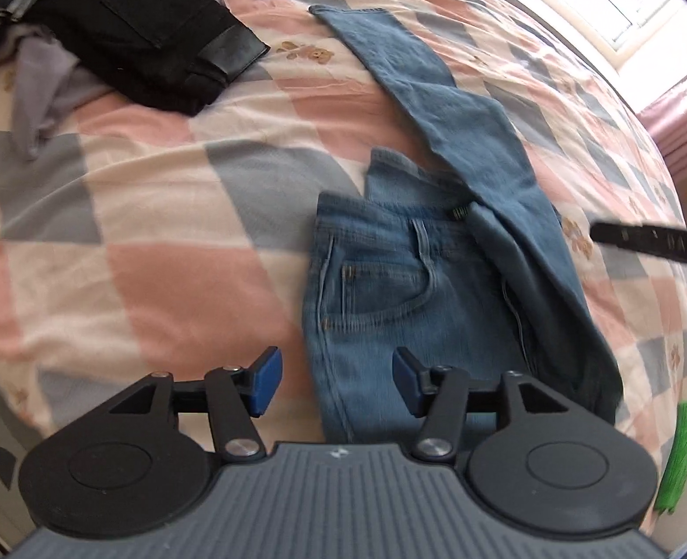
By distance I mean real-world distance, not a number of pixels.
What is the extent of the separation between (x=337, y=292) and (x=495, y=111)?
359 mm

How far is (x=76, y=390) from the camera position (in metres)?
0.185

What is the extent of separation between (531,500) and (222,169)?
293mm

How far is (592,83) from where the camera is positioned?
2.030 feet

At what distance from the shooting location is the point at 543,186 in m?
0.380

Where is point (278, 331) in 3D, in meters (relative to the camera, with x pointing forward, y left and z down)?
(0.245, 0.049, 0.039)

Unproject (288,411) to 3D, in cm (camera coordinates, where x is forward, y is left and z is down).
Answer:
(22.9, 4.0, 9.7)

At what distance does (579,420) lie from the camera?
2.41 inches

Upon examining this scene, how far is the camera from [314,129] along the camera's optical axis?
30.0 centimetres

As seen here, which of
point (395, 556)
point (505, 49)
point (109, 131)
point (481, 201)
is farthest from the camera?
point (505, 49)

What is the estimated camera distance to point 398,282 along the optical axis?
0.898ft

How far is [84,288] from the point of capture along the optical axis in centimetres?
20.7

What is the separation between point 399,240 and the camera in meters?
0.287

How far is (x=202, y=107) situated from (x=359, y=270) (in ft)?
0.746

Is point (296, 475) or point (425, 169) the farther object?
point (425, 169)

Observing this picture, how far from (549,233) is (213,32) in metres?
0.448

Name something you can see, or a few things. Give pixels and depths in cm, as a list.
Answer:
- bed (139,275): 22.5 cm
- jeans (402,302): 26.9 cm

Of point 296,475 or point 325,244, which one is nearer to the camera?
point 296,475
